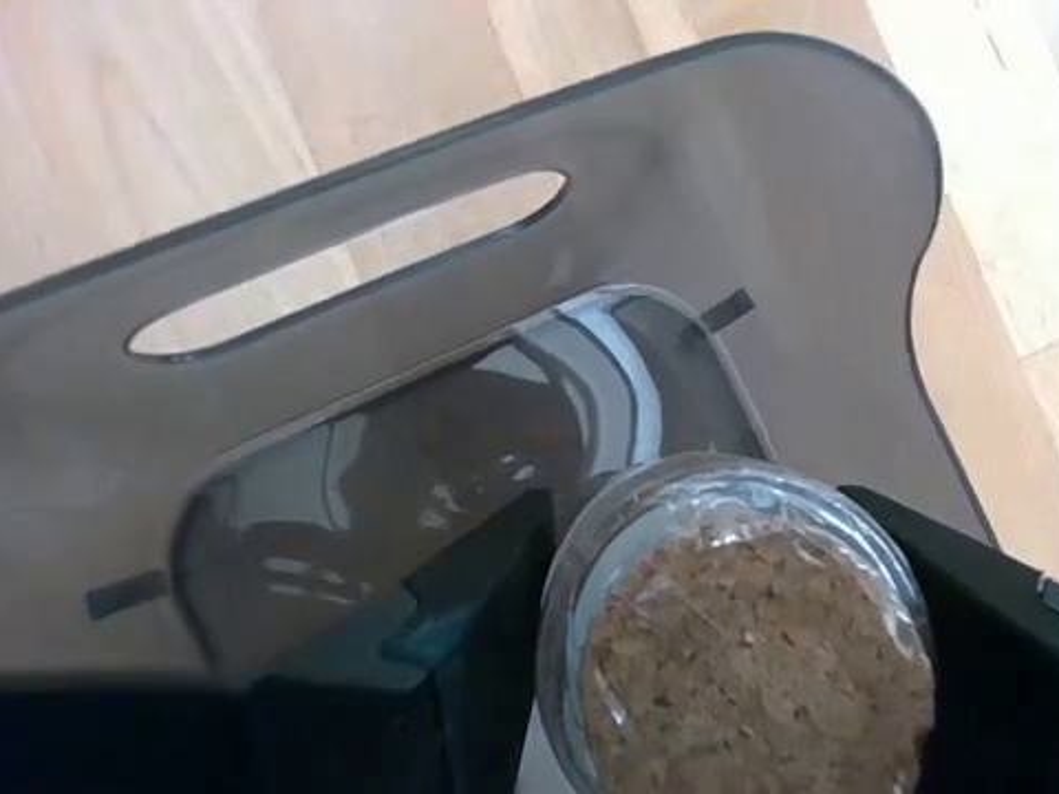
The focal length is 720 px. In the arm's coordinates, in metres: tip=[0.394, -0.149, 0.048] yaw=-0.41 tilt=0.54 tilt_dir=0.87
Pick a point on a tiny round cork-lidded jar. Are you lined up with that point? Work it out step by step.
Tiny round cork-lidded jar: pixel (733, 664)
Where the gripper would land: (695, 521)
Offset right in the picture ~ -0.006 m (as if seen from straight overhead; perspective puts the point's pixel right of the landing spot)
Offset up in the picture ~ -0.014 m
Picture right, in the arm's axes = (cos(yaw), sin(yaw)) = (cos(-0.41), sin(-0.41)) = (0.917, -0.399)
Picture up, in the arm's axes = (-sin(yaw), cos(yaw)) = (0.399, 0.917)
Move = offset right * picture right + offset up * picture up = -0.006 * (0.917, -0.399) + (-0.014) * (0.399, 0.917) = (-0.011, -0.010) m
New position = tip + move = (0.394, -0.149) + (-0.011, -0.010) = (0.383, -0.159) m
Length of the move = sqrt((-0.011)**2 + (-0.010)**2) = 0.015 m
Lined up (within 0.02 m)? 0.015 < 0.02, so yes
